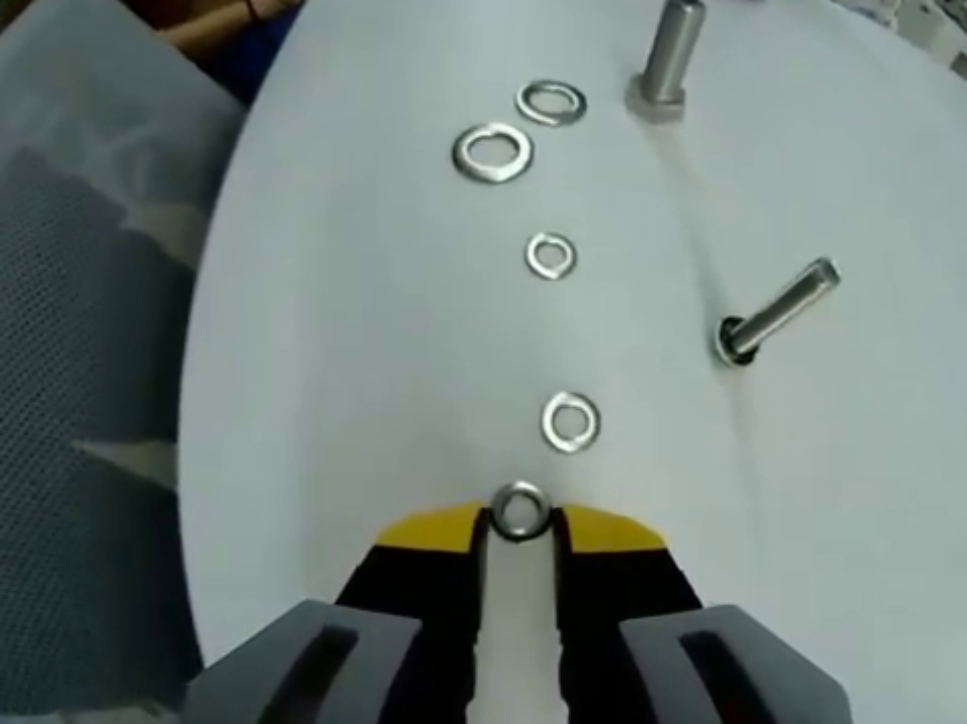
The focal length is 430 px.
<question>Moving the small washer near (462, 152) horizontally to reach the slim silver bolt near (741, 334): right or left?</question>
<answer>right</answer>
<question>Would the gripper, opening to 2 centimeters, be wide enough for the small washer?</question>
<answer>no</answer>
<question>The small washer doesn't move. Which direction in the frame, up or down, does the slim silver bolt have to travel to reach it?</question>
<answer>up</answer>
